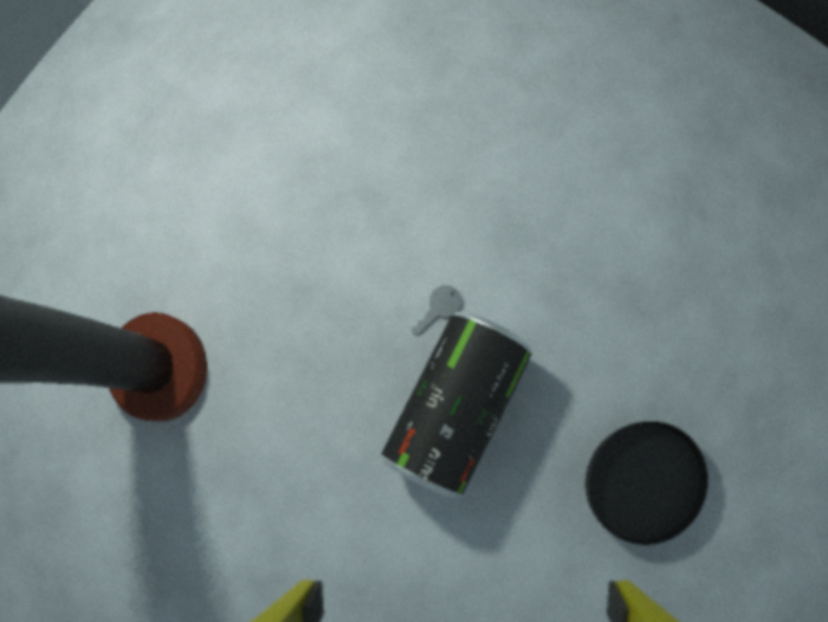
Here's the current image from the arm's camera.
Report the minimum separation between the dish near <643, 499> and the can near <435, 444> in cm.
7.7
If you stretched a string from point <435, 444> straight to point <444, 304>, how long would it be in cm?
12.6
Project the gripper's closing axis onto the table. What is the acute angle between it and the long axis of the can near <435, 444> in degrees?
64
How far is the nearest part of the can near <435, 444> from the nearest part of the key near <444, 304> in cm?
1.4
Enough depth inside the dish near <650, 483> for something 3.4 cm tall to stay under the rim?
no
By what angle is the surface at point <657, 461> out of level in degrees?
0
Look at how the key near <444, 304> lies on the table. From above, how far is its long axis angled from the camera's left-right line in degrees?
59
